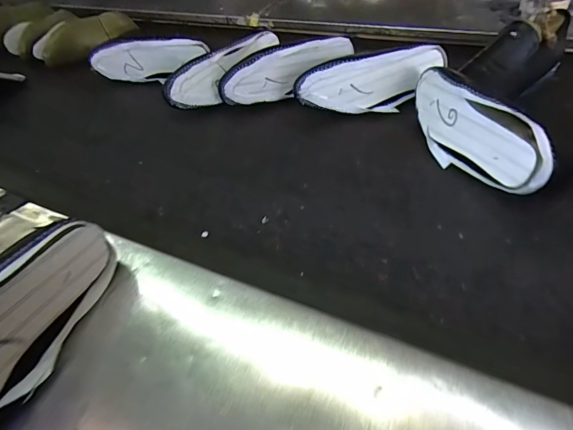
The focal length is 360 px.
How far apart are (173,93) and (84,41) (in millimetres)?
501

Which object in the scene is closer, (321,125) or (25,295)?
(25,295)

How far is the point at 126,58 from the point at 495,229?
752mm

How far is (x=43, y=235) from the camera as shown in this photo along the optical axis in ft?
1.080

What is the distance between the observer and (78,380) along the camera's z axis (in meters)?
0.320

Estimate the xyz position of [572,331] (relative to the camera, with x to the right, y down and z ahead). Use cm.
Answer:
(26.5, 10.8, 33.4)

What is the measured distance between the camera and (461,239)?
421mm

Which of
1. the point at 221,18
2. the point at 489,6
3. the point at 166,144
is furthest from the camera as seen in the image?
the point at 221,18

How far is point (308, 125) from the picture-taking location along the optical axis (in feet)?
2.016

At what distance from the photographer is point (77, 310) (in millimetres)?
352

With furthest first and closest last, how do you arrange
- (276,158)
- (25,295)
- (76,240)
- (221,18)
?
(221,18) > (276,158) > (76,240) > (25,295)

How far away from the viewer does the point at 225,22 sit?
940 mm

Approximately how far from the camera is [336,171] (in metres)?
0.527

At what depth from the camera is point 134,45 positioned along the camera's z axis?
74.6 centimetres

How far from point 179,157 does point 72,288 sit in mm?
329

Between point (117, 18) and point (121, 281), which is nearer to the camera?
point (121, 281)

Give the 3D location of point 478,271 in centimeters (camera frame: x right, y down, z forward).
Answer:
(20.7, 6.1, 38.9)

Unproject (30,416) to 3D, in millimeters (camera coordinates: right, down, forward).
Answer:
(-212, 167, 299)

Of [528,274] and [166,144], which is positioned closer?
[528,274]

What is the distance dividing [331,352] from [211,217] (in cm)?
25.6

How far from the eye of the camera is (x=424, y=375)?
285mm

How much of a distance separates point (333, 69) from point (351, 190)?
232mm

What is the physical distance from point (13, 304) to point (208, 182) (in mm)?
306
